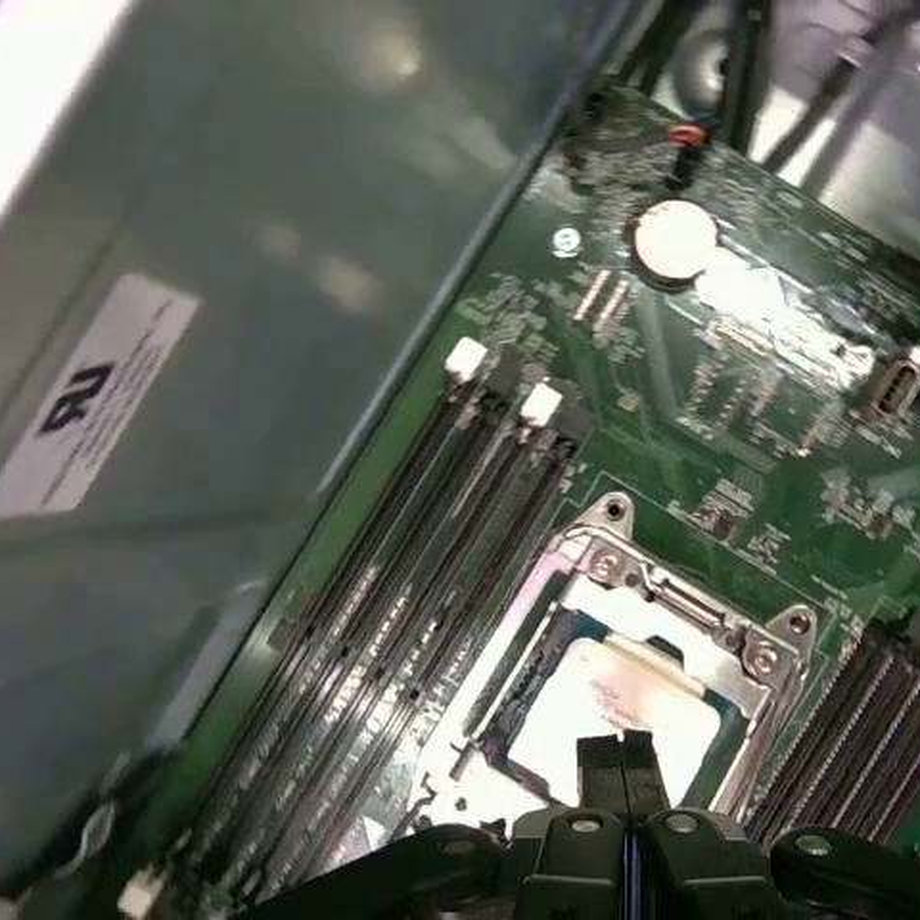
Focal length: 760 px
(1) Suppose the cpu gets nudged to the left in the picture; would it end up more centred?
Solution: yes
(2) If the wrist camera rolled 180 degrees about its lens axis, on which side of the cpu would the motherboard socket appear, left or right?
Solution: left
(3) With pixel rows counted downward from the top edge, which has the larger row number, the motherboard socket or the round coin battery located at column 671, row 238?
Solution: the motherboard socket
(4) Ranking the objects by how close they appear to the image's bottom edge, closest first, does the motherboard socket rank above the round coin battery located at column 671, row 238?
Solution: yes
